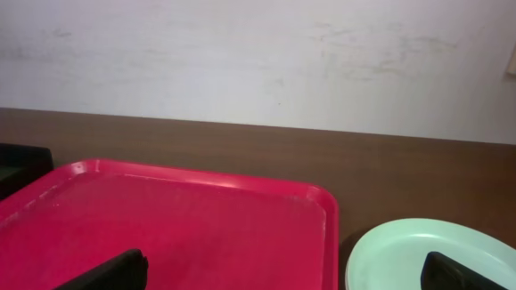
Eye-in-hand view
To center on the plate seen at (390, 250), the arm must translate right.
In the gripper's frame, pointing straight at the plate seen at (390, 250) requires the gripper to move down.
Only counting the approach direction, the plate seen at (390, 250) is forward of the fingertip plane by 17 cm.
